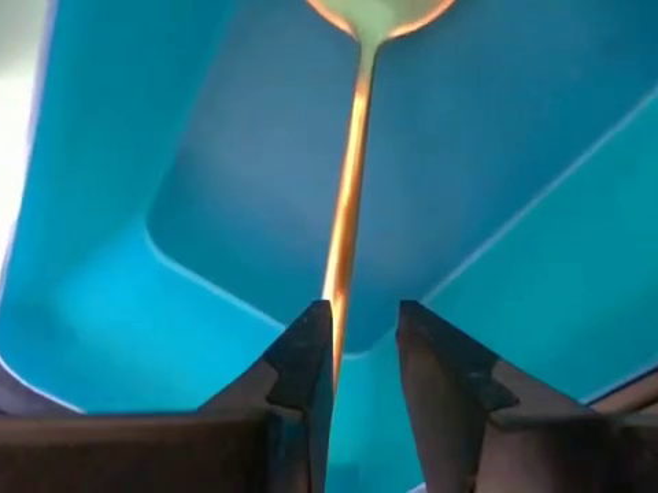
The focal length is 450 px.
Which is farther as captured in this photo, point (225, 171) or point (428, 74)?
point (225, 171)

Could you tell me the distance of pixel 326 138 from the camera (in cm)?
14.5

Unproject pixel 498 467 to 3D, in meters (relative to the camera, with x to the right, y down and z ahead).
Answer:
(0.024, 0.031, 0.063)

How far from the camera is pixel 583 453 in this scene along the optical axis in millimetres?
45

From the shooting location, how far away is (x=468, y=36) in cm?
12.1

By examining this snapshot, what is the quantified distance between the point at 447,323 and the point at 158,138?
11.6 centimetres

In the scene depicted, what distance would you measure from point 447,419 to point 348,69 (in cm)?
9.9

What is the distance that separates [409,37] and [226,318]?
12.5 cm

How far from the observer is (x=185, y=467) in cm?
3.6

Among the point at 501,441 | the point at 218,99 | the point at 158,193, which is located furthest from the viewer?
the point at 158,193

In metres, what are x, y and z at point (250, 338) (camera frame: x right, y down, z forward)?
(-0.033, 0.039, 0.187)

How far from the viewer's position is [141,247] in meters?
0.177

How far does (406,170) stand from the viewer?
0.479 ft

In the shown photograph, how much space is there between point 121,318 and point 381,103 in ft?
0.383

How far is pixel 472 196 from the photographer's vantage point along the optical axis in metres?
0.147

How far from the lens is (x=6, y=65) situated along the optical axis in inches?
5.93

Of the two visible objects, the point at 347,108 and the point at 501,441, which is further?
the point at 347,108

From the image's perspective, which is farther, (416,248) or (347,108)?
(416,248)

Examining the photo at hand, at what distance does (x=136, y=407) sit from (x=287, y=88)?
115mm

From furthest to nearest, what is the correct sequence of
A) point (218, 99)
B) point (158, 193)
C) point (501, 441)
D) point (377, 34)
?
1. point (158, 193)
2. point (218, 99)
3. point (377, 34)
4. point (501, 441)

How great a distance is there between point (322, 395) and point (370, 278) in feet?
0.344

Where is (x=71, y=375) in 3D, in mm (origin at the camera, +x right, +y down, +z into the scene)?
(-81, 41, 140)

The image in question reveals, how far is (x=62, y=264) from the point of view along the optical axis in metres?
0.143
